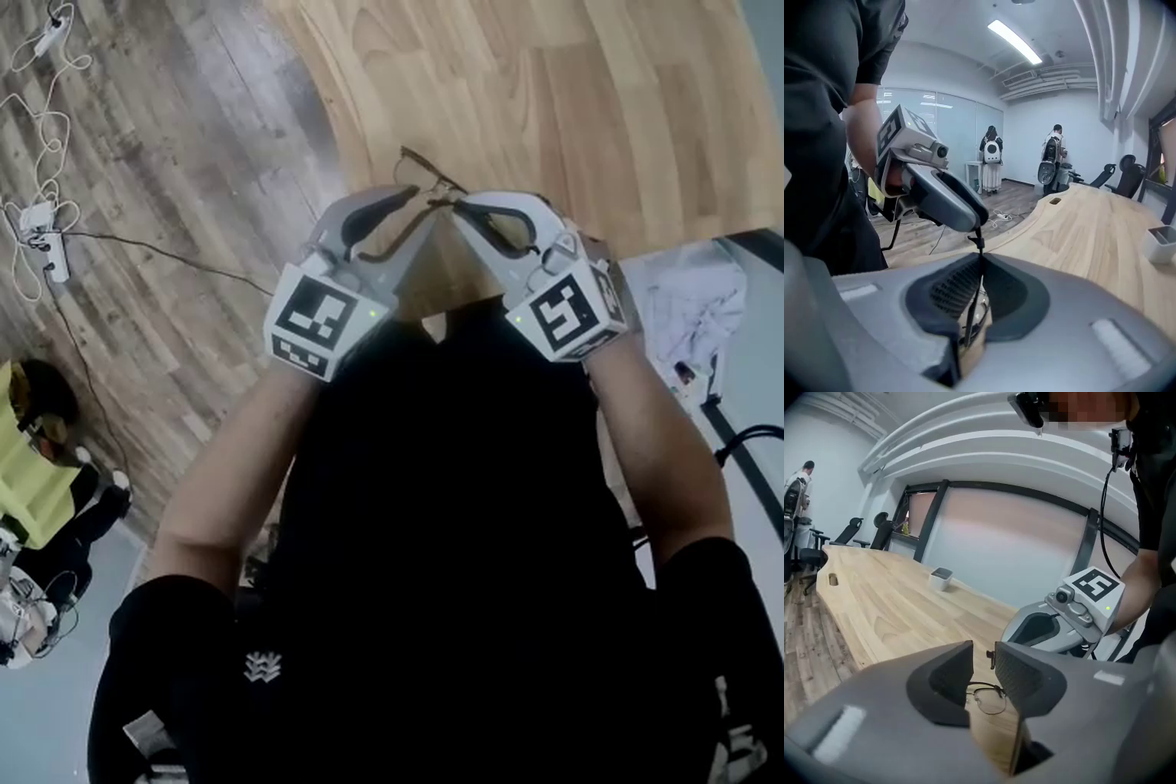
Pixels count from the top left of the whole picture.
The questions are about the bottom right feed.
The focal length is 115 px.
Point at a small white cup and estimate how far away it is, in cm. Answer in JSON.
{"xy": [941, 579], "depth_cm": 52.6}
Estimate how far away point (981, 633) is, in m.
0.341
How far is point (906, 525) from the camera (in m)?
1.724
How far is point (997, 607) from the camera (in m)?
0.615
